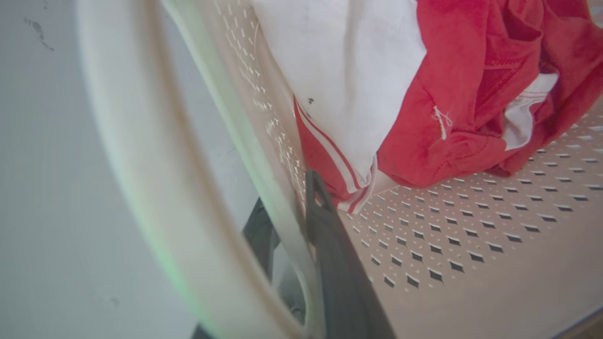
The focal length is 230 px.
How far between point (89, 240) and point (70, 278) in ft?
0.30

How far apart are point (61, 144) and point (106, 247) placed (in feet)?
0.57

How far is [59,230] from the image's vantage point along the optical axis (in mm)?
344

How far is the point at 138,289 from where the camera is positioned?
1.311 ft

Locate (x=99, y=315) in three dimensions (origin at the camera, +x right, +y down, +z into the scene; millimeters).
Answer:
(-367, 278, 400)

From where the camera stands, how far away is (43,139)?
30.5 centimetres

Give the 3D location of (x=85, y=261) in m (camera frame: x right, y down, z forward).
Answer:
(-0.355, 0.163, 0.366)

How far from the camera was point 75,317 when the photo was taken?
1.281ft

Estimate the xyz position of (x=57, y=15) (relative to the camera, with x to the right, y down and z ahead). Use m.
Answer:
(-0.301, -0.182, 0.265)

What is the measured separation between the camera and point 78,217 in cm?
34.2

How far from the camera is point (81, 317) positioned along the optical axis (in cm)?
39.4

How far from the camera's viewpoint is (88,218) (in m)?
0.34

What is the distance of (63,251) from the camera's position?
0.36 metres

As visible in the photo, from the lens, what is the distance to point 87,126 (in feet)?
1.01
